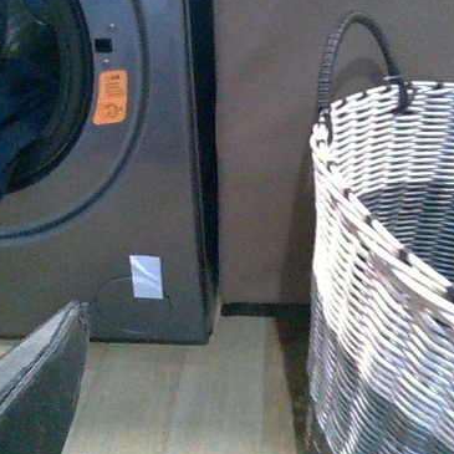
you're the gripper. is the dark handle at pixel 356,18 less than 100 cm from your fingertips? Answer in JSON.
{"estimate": true}
